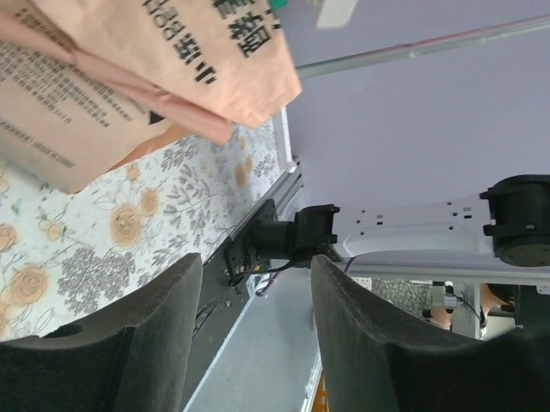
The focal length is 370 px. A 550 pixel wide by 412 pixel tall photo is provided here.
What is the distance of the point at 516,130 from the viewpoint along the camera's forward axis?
0.715m

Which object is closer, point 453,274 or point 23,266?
point 23,266

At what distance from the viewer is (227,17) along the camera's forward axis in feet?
0.733

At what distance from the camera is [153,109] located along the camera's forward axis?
0.235 meters

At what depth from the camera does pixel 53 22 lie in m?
0.192

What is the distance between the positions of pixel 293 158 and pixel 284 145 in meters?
0.125

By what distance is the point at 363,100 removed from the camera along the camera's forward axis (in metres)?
0.777

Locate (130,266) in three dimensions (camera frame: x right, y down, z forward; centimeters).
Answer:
(-14.2, 5.9, 35.4)

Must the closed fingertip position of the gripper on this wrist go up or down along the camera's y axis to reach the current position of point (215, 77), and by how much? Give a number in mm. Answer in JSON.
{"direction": "up", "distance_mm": 103}

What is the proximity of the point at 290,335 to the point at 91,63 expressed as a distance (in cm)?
69.8

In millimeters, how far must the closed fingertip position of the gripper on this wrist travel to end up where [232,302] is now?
416

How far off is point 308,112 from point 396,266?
415 mm

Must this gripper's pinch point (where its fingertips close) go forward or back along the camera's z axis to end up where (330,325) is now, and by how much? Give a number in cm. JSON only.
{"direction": "back", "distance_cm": 5.0}

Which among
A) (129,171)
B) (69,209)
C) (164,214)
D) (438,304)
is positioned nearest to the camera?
(69,209)

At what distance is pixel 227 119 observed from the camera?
0.267m

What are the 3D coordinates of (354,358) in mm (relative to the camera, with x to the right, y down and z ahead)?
(16, 31, 75)

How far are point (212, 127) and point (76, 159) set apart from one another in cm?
9.3

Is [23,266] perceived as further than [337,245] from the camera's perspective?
No

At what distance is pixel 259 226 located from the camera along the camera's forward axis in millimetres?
601

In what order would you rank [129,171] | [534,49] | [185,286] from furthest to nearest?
[534,49] → [129,171] → [185,286]

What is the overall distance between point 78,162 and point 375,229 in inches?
14.95

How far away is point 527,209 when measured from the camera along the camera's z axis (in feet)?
1.352

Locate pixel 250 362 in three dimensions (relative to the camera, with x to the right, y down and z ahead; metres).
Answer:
(-0.040, 0.254, 0.593)

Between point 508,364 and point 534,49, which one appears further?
point 534,49

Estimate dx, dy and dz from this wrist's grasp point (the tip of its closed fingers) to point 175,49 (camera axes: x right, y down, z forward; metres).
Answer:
(-0.052, -0.114, 0.071)

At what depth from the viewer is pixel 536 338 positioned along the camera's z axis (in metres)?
0.033

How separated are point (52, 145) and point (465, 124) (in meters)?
0.736
